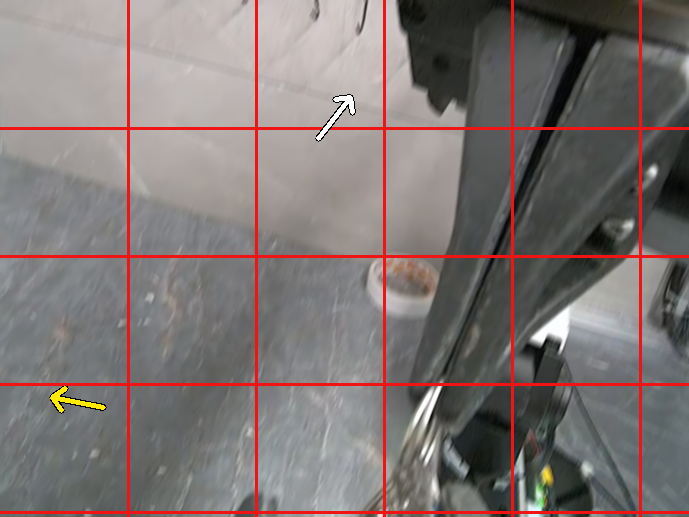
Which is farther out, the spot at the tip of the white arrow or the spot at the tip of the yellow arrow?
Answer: The spot at the tip of the white arrow.
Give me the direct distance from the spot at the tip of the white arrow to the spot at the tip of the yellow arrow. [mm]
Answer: 463 millimetres.
